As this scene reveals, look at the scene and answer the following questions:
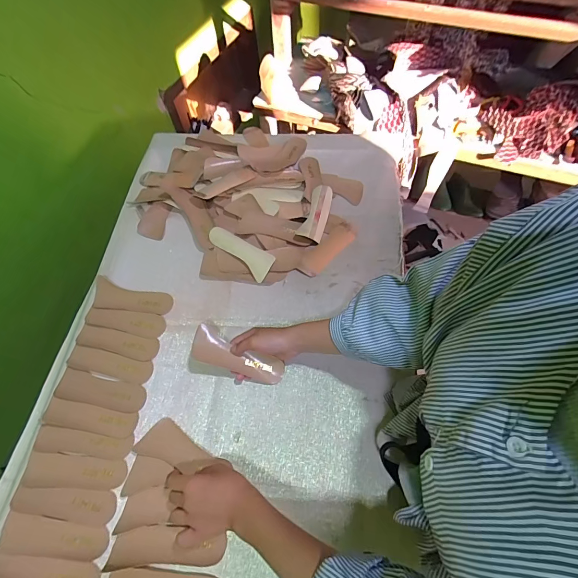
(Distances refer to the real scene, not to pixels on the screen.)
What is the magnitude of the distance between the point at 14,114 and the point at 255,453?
890mm

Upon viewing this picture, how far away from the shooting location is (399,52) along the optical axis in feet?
3.215

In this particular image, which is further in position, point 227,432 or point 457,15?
point 457,15

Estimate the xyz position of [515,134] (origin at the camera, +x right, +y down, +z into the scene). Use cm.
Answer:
(60.1, -41.1, 91.6)

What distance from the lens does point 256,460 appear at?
50.9 centimetres

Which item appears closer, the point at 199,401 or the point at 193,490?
the point at 193,490

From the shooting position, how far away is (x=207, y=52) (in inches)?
51.22

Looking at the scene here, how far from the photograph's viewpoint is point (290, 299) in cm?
63.7

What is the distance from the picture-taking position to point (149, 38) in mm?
1034

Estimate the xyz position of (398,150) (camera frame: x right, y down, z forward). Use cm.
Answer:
(32.5, -41.0, 102.1)

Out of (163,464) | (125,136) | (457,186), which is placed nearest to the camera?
(163,464)

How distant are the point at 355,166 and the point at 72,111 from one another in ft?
2.500

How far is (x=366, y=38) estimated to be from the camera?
3.619 feet

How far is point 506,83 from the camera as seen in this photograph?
109.8 cm

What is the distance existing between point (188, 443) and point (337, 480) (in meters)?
0.228

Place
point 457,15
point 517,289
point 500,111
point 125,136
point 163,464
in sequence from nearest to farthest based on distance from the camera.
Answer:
point 517,289, point 163,464, point 457,15, point 500,111, point 125,136

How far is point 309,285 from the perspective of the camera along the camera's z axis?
0.648 metres

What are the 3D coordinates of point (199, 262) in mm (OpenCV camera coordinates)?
(-179, -53, 689)

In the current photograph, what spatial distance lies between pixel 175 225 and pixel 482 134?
84.9 centimetres

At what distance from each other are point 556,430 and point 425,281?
0.225 metres

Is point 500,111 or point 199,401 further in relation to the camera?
point 500,111

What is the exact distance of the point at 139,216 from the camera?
0.742 m

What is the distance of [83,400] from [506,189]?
135.2cm
